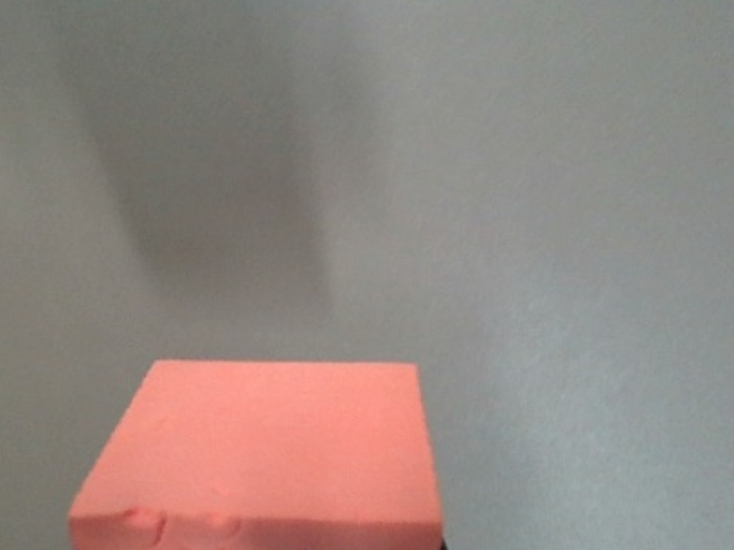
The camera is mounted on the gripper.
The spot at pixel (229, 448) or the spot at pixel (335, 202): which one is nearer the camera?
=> spot at pixel (229, 448)
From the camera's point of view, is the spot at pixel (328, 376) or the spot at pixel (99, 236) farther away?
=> spot at pixel (99, 236)
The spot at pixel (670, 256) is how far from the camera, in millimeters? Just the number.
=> 266
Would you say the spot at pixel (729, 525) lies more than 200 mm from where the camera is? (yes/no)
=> yes
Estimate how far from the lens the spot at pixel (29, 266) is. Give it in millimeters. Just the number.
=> 273
